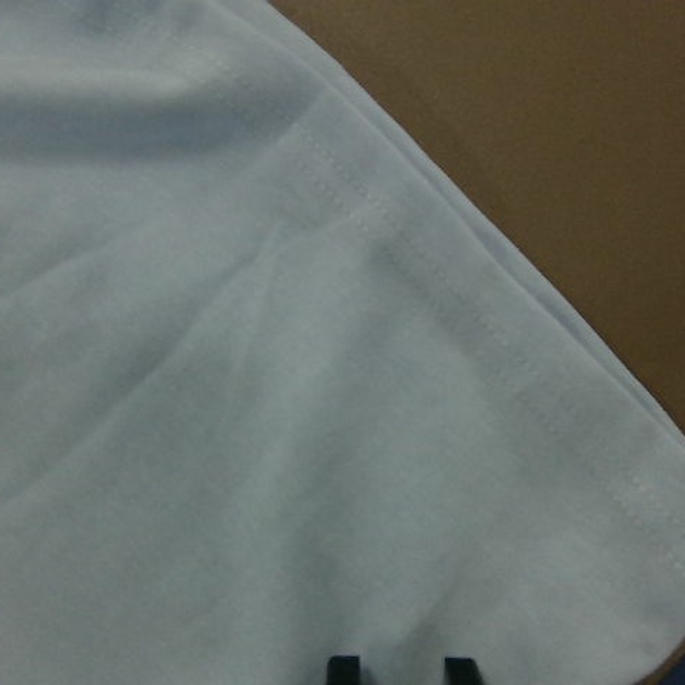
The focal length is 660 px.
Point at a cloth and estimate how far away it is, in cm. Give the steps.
Location: (246, 413)
Edges: (333, 62), (333, 652)
Span in pixels = 652 - 62 = 590 px
Physical span ≈ 14.7 cm
Depth = focal length × physical span / span in pixels = 660 × 14.7 / 590 = 16.4 cm
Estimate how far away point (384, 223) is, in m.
0.165
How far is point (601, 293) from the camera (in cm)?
16.4
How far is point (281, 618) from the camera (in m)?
0.157
